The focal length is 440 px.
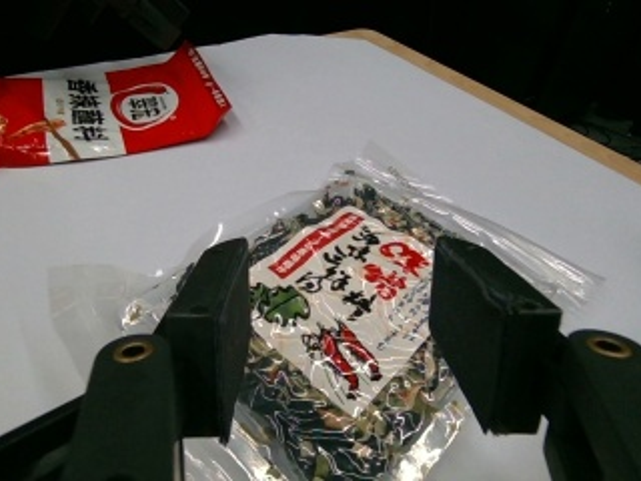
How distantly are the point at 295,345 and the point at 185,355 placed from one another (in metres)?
0.153

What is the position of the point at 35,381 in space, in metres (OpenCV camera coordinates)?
(-0.142, 0.071, 0.210)

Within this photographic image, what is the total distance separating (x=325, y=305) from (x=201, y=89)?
0.937ft

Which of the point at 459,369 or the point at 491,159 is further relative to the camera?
the point at 491,159

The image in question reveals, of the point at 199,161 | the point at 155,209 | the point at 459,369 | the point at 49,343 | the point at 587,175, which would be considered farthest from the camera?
the point at 587,175

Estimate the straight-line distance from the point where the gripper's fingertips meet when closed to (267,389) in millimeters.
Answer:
114

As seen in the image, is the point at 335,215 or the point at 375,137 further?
the point at 375,137

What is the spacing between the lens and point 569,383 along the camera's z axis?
0.065 m

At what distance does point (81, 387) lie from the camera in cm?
21.1

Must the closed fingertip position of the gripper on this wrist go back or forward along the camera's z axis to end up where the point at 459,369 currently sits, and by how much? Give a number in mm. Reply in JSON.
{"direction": "back", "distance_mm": 26}

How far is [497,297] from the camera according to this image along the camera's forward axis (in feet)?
0.247

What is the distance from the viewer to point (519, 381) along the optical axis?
0.073 meters

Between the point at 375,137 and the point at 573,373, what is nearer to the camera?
the point at 573,373

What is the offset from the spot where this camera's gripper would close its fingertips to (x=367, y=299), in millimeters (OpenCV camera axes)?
(21, 26, 131)

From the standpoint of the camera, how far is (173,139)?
1.218 ft

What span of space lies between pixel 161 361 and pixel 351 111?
1.329ft

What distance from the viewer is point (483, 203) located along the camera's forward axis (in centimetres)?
34.5

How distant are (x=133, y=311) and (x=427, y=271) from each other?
173 mm

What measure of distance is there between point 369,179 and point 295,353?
169 millimetres

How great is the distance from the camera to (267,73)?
491 mm

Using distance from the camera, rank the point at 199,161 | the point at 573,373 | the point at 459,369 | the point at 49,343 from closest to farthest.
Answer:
the point at 573,373, the point at 459,369, the point at 49,343, the point at 199,161

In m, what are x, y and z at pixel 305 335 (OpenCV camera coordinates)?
(-0.008, 0.049, 0.223)

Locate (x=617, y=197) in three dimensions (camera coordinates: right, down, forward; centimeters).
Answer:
(24.4, -3.5, 36.5)

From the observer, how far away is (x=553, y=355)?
72mm

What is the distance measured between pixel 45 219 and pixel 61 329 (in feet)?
0.352

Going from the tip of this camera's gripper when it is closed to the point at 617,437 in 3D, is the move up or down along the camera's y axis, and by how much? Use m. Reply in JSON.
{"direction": "down", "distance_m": 0.016}

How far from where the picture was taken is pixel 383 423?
0.197 metres
